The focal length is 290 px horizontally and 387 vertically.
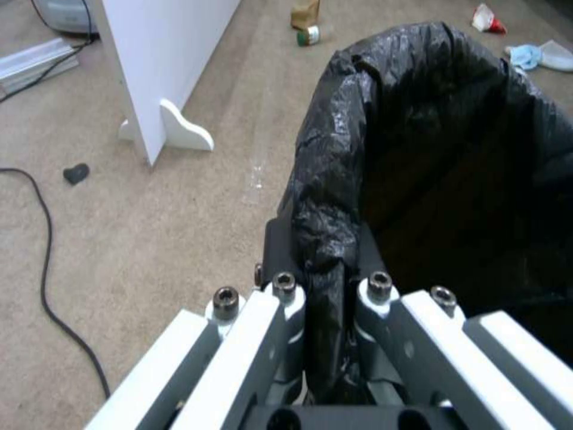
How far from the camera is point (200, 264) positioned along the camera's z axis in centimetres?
63.3

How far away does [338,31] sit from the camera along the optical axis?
1.342 meters

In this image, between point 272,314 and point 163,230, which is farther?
point 163,230

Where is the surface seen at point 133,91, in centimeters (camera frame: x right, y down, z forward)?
(-36.0, -21.5, 67.7)

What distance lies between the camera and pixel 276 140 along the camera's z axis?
88.5 cm

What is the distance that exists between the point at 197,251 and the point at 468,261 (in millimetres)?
568

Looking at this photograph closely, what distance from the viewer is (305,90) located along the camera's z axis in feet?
3.436

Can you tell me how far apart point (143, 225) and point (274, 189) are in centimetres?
32.7

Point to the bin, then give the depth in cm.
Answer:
(454, 149), 16.0 cm

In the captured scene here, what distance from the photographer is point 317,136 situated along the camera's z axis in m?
0.113

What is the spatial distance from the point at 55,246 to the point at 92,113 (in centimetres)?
43.6

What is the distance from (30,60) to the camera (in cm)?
103.7

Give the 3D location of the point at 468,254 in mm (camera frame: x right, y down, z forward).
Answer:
(117, 20, 187)

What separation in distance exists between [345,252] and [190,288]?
1.833 feet

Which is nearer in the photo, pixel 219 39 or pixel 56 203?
pixel 56 203

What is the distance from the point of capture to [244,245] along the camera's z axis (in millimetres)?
667

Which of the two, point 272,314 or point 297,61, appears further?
point 297,61

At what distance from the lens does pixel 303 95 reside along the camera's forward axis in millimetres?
1026
